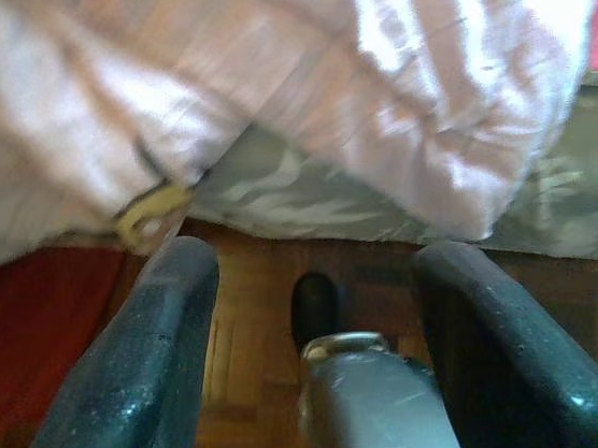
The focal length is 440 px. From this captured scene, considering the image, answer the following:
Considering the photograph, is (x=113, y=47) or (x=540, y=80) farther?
(x=540, y=80)

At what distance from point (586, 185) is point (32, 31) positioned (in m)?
0.345

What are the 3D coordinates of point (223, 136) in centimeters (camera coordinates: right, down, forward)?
(-4.2, -4.8, 23.5)

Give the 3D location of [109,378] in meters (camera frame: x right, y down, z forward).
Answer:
(-0.025, 0.020, 0.054)

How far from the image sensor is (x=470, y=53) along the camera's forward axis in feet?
0.765

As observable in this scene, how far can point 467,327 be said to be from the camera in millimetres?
75

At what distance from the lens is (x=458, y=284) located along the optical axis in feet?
0.265

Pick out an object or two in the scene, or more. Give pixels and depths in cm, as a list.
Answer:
- pink blanket (293, 99): 23.4 cm

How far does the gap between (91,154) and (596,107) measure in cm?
29.5

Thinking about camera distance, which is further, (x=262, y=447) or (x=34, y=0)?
(x=262, y=447)

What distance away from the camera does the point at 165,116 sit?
0.221 m

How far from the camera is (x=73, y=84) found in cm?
20.9

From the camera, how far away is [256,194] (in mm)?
315

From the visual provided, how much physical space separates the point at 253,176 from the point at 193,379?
0.227 m

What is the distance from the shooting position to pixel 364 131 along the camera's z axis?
24.8cm

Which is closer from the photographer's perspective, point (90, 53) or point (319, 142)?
point (90, 53)

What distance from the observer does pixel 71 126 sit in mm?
212

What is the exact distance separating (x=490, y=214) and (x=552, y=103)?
0.229ft
